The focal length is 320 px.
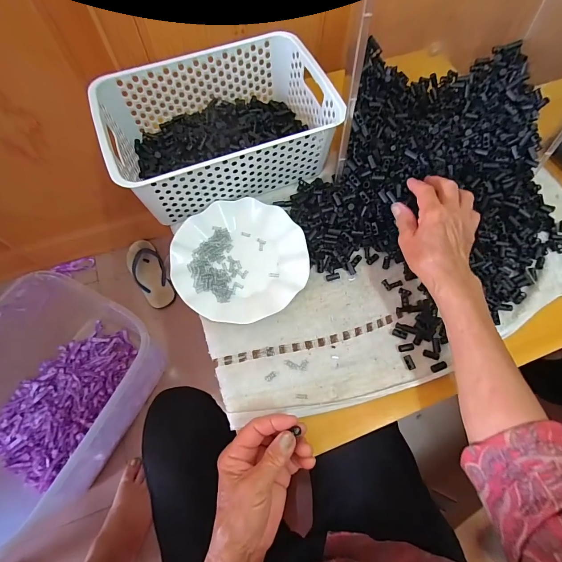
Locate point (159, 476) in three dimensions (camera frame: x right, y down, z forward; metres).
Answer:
(-0.171, 0.275, 0.447)

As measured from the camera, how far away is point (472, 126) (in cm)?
43.8

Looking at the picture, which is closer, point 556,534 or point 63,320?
point 556,534

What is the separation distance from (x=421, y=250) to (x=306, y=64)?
31.8 cm

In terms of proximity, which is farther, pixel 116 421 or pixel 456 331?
pixel 116 421

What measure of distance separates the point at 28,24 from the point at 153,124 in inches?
8.26

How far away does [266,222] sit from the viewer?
0.468 meters

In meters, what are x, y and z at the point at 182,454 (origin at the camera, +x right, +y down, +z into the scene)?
(-0.145, 0.256, 0.469)

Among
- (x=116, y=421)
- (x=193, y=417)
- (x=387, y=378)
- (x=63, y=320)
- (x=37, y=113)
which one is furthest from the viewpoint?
(x=63, y=320)

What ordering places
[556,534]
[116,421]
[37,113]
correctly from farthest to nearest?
[116,421] → [37,113] → [556,534]

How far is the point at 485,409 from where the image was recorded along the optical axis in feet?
1.034

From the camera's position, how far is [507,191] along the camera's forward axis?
0.440 meters

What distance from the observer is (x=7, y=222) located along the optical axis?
779mm

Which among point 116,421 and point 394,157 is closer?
point 394,157

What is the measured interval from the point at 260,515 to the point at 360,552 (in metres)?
0.160

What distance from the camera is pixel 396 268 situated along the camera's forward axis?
451mm

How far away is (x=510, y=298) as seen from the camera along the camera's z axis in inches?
16.99

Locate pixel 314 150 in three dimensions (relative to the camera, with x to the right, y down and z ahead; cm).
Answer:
(4.7, -18.3, 44.6)

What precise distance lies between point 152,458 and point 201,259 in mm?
290

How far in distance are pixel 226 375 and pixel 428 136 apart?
42.1 cm

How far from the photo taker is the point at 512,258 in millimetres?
453

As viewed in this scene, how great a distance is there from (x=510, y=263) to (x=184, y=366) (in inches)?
30.45

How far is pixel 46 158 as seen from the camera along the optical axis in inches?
25.47
